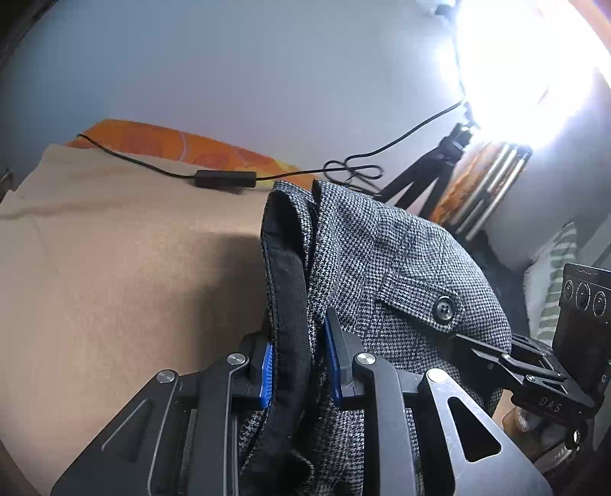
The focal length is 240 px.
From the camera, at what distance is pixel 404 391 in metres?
0.065

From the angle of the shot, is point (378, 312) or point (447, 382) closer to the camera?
point (447, 382)

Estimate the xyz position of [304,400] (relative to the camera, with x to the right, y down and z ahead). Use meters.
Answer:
(0.001, 0.068, 0.095)

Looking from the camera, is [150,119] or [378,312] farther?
[150,119]

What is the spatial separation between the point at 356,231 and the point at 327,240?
0.023m

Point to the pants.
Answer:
[397,267]

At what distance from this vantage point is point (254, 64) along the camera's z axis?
0.714 ft

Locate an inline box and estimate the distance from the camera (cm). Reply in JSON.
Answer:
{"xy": [225, 178], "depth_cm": 23.1}

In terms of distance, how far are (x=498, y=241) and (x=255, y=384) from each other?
2.297ft

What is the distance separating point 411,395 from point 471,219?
391mm

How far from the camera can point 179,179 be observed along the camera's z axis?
0.219 meters

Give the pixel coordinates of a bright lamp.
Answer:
(535,57)

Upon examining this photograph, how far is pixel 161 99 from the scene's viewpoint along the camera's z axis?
8.93 inches

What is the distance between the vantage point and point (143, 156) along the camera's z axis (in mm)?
213

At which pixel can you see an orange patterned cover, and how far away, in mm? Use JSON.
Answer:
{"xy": [191, 147], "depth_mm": 261}

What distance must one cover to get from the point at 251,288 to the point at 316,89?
0.860 ft

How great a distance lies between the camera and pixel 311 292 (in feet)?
0.381

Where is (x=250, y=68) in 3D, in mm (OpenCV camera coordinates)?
(-66, -234, 222)

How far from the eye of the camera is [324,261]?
0.398 feet

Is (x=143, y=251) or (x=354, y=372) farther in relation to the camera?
(x=143, y=251)

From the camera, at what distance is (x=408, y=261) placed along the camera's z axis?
0.141 metres
